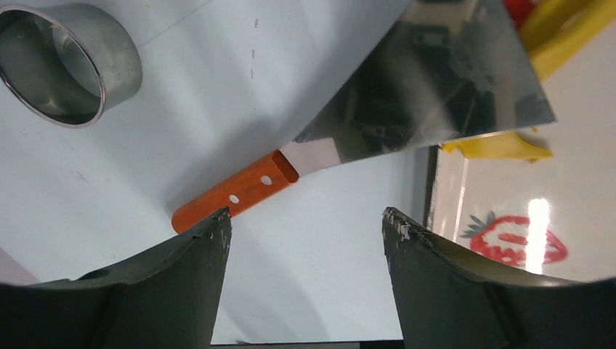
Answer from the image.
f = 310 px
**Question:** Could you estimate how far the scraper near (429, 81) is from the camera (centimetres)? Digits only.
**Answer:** 14.3

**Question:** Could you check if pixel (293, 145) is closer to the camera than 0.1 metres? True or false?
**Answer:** False.

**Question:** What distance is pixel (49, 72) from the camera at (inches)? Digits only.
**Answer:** 7.2

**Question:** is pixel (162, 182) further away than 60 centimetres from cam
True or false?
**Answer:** False.

